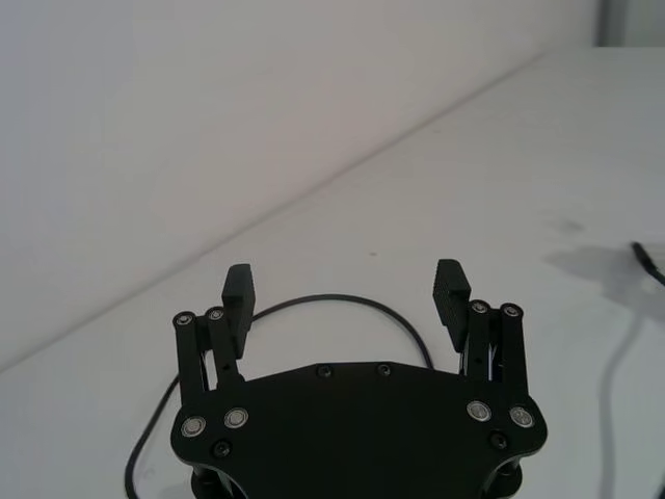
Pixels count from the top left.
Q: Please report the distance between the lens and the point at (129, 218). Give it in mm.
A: Approx. 435 millimeters.
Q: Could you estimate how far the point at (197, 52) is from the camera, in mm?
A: Approx. 408 millimeters.
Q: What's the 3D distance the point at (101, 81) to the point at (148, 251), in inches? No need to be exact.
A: Approx. 7 inches.
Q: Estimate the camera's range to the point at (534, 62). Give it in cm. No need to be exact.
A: Approx. 72 centimeters.
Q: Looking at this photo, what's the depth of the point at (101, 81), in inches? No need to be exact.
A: Approx. 15 inches.
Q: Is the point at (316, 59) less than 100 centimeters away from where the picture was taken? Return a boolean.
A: True
